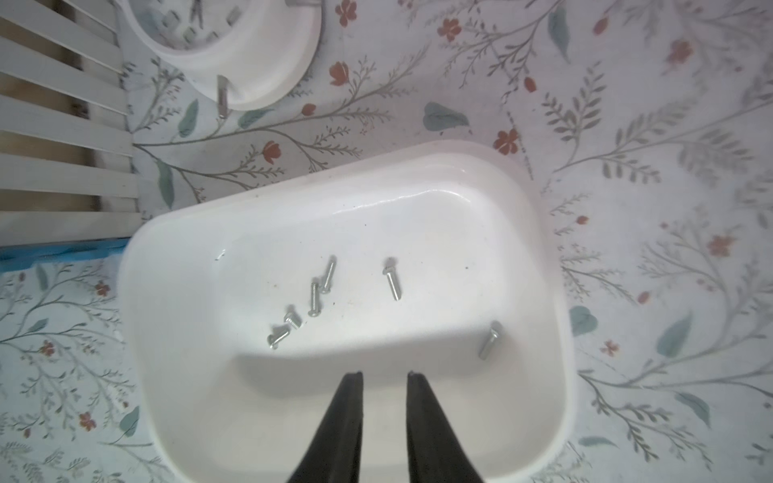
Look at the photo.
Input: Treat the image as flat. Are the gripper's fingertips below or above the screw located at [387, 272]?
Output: In the image, the gripper's fingertips are below the screw located at [387, 272].
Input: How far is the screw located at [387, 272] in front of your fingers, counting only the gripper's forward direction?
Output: 4.2 inches in the pointing direction.
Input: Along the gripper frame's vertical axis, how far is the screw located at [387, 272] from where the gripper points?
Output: Shift 0.9 inches down.
